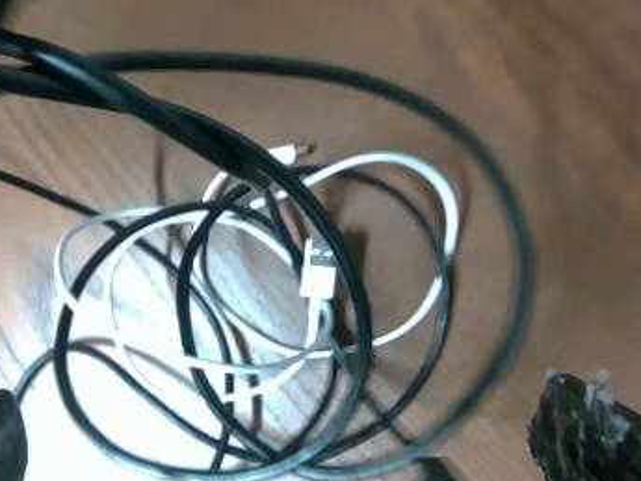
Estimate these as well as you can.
Please give distance of pixel (348, 65) from pixel (599, 281). Answer in centimetres.
14.9 cm
Pixel (162, 214) closer than 20 cm to the lens? (yes/no)
no
How far off is pixel (212, 210) from pixel (125, 171), in centimetres?
5.9 cm
Is pixel (212, 210) nearer than 10 cm to the camera or not? (yes/no)
no
how far apart pixel (67, 400) and pixel (615, 56)
Answer in centimetres.
31.1 cm
what depth is pixel (67, 400) at
Answer in centimetres.
30.7 cm
i need the depth for pixel (348, 65)
Answer in centimetres.
29.2 cm
